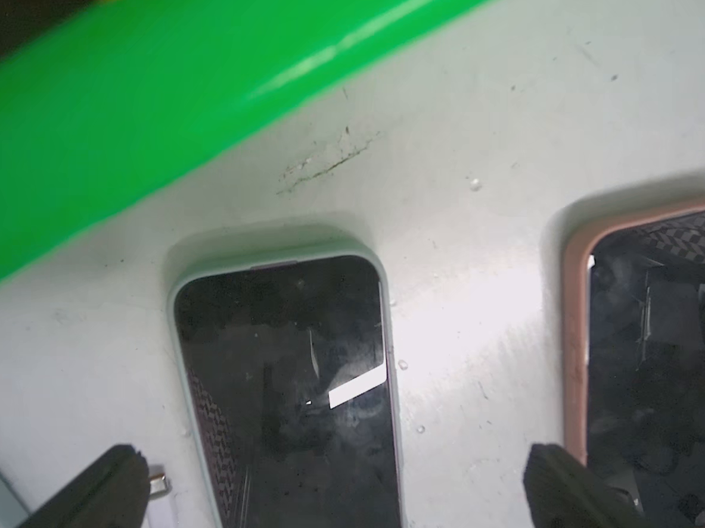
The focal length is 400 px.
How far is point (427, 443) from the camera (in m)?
0.167
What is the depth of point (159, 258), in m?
0.138
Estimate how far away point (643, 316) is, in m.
0.155
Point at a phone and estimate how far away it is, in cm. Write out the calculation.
Pixel: (280, 322)
Edge pixels: (192, 418), (395, 400)
Size in pixels = √((395 − 192)² + (418 − 400)²) = 204 px
True size ≈ 7.7 cm
Depth = focal length × true size / size in pixels = 400 × 7.7 / 204 = 15.1 cm
